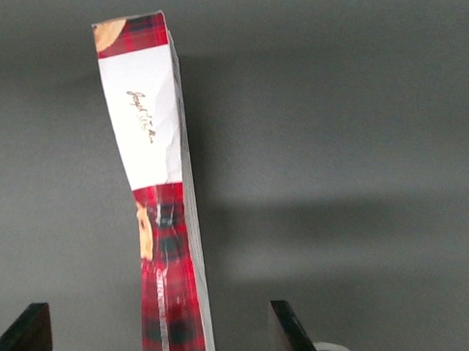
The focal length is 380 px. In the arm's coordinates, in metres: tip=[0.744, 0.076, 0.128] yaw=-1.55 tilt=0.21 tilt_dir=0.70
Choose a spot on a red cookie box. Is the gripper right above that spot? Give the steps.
Red cookie box: at (158, 236)
Going straight down, the gripper lands at: (168, 283)
Error right in the picture ≈ -0.005 m
Error up in the picture ≈ 0.024 m
Picture right, in the arm's axes = (cos(yaw), sin(yaw)) = (cos(-1.55), sin(-1.55)) = (0.021, -1.000)
Picture up, in the arm's axes = (-sin(yaw), cos(yaw)) = (1.000, 0.021)
Move = error right × picture right + error up × picture up = -0.005 × (0.021, -1.000) + 0.024 × (1.000, 0.021) = (0.024, 0.006) m
Goal = tip + move = (0.744, 0.076) + (0.024, 0.006) = (0.768, 0.082) m
Distance to move = √(0.024² + 0.006²) = 0.025 m
Lined up (within 0.02 m)? 0.025 ≥ 0.02, so no
